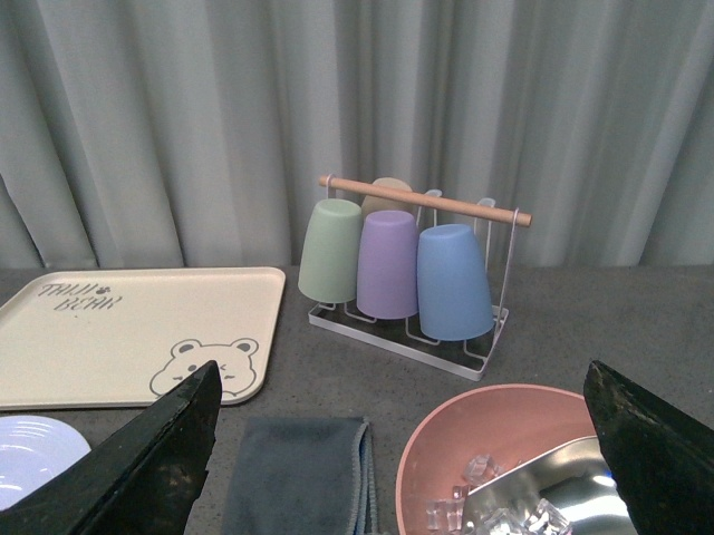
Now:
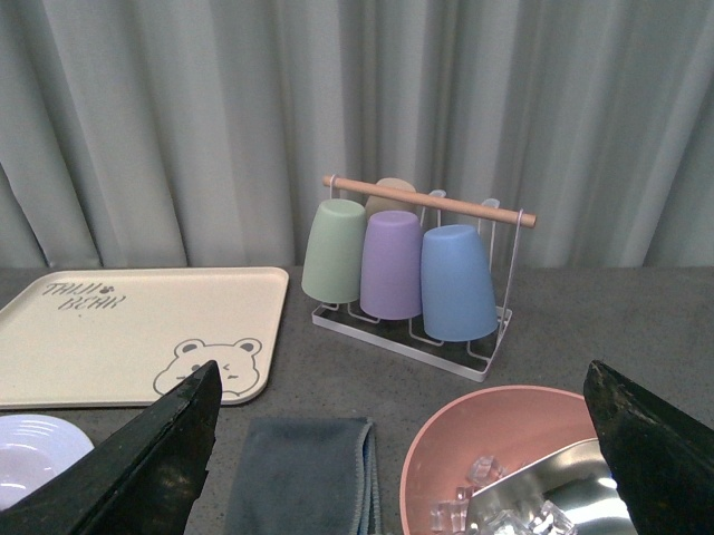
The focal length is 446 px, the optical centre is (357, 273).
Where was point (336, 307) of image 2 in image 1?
[333, 306]
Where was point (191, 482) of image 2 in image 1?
on the gripper
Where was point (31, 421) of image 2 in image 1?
[28, 423]
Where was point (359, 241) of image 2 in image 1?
[356, 240]
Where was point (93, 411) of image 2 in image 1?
[89, 412]
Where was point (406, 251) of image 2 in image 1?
[402, 250]
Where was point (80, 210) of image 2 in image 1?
[76, 210]
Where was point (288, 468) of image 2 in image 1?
[284, 468]
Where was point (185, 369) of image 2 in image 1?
[182, 369]
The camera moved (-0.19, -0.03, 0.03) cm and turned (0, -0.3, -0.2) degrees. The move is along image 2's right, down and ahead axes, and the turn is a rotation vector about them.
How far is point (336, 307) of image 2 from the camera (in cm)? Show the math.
In image 1: (333, 306)
Lens distortion: small
Corrected for the turn = (333, 306) rotated by (0, 0.3, 0.2) degrees = (335, 306)
Disparity in x = 335 − 336 = -1 px, too small to triangulate
Depth by eye ≈ 58.9 cm
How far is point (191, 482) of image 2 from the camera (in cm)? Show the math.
In image 1: it moves with the camera, so can't triangulate
Depth by eye ≈ 8.5 cm
